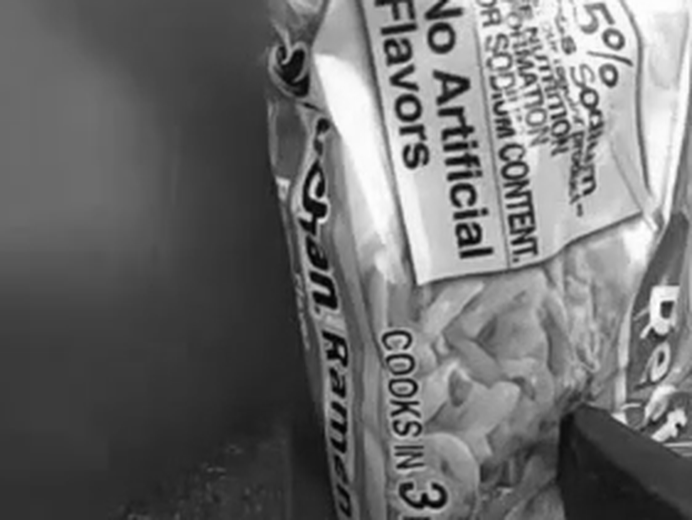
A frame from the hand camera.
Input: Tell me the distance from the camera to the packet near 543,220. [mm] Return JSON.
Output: {"result_mm": 89}
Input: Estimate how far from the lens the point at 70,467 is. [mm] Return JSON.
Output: {"result_mm": 105}
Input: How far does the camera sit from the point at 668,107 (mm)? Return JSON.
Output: {"result_mm": 97}
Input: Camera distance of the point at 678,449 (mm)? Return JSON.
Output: {"result_mm": 107}
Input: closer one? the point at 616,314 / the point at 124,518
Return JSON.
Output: {"result": "point at 124,518"}
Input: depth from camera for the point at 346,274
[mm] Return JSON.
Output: {"result_mm": 86}
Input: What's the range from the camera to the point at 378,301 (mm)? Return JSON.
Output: {"result_mm": 86}
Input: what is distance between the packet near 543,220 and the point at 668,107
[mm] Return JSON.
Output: {"result_mm": 23}
